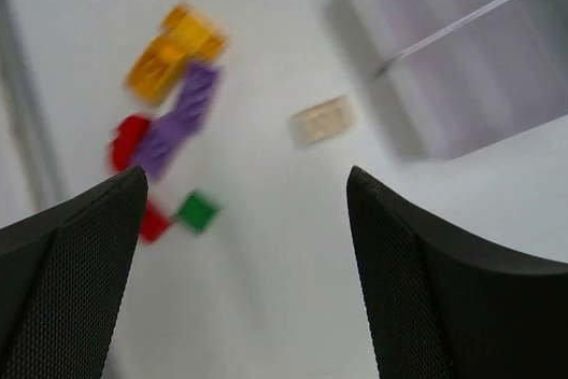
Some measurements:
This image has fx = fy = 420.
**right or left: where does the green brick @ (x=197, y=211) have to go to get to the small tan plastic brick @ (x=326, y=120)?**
right

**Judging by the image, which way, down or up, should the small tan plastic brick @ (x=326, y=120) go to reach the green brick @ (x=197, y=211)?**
down

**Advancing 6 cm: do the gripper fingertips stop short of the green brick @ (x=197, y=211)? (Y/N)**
Y.

